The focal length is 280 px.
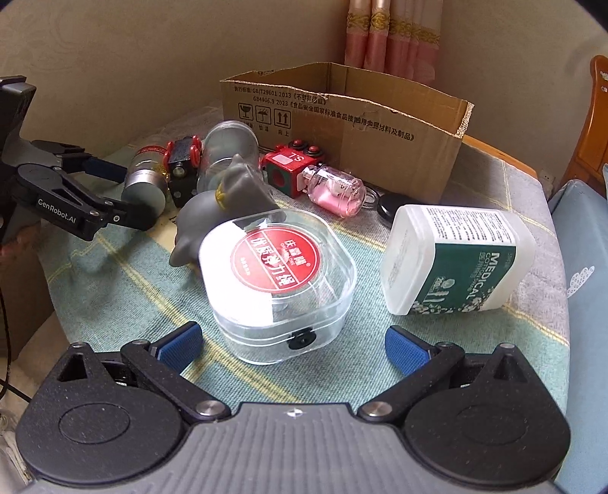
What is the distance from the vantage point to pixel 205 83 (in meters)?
0.412

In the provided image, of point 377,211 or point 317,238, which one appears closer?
point 317,238

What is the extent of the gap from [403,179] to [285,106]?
133 mm

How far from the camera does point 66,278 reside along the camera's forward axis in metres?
0.174

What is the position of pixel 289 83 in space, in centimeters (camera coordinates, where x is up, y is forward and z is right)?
(26.3, 36.3, -0.6)

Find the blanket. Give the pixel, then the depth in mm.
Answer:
[114,289], 173 mm

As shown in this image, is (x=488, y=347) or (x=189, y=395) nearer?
(x=189, y=395)

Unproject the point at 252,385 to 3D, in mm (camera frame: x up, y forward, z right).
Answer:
(-65, 136, -21)

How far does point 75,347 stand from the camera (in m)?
0.074

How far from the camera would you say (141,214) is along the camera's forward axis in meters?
0.204

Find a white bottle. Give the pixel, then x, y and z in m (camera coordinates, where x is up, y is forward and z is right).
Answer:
[456, 258], at (0.001, 0.124, 0.081)

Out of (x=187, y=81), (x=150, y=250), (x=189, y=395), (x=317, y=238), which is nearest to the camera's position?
(x=189, y=395)

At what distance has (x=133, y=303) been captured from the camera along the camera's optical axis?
0.166 meters

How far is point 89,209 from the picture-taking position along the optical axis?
0.485 feet

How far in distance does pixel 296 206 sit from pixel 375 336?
129mm

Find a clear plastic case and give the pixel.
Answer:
(277, 281)

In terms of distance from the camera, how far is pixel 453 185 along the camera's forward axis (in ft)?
0.903

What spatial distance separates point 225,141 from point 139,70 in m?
0.241

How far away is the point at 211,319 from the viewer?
0.162 metres

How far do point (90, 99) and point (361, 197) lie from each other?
37.3cm
